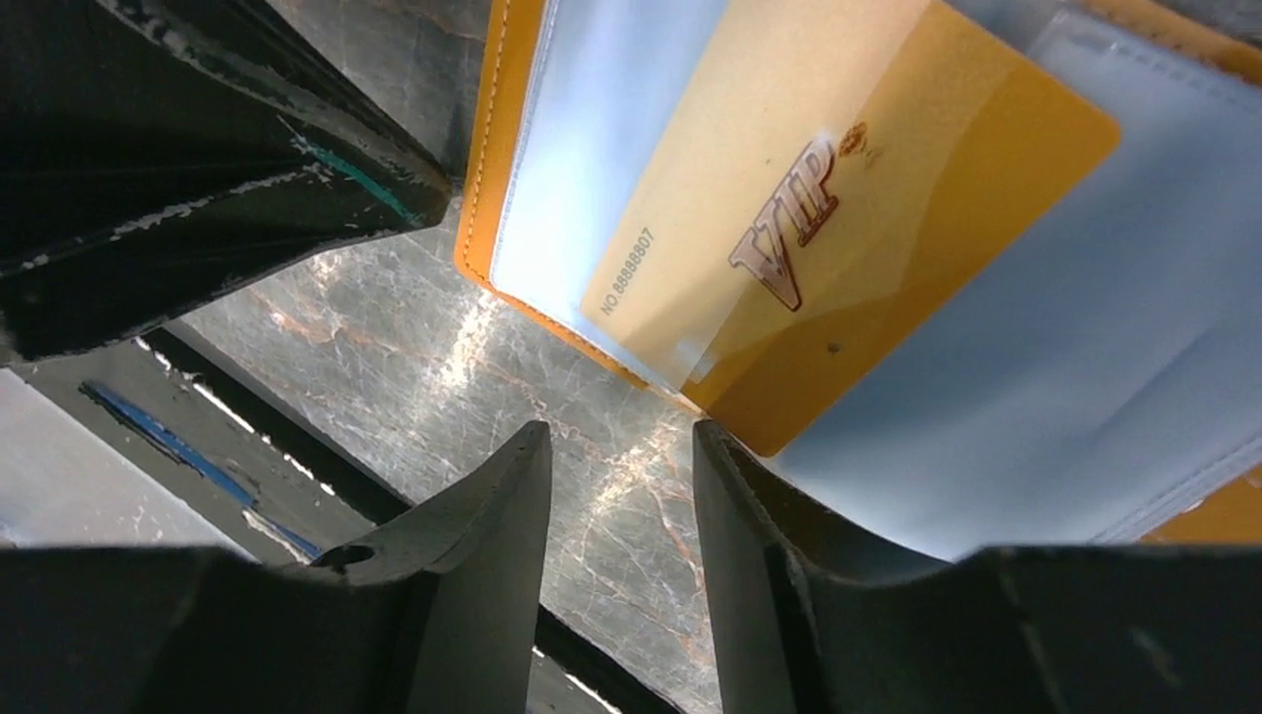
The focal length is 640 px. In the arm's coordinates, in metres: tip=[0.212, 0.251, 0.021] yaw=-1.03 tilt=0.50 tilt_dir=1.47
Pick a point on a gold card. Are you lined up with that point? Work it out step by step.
Gold card: at (874, 145)
Going straight down, the gripper lands at: (648, 396)
Error right in the image ≈ 0.042 m
Error up in the image ≈ 0.070 m
Image right, in the arm's axes = (cos(yaw), sin(yaw)) = (cos(-1.03), sin(-1.03)) = (0.515, -0.857)
Image up, in the arm's axes = (-sin(yaw), cos(yaw)) = (0.857, 0.515)
Move = error right × image right + error up × image up = 0.042 × (0.515, -0.857) + 0.070 × (0.857, 0.515) = (0.082, 0.000) m
Target = tip + move = (0.212, 0.251) + (0.082, 0.000) = (0.294, 0.251) m
Distance to move = √(0.082² + 0.000²) = 0.082 m
Lined up (within 0.02 m)? 0.082 ≥ 0.02, so no
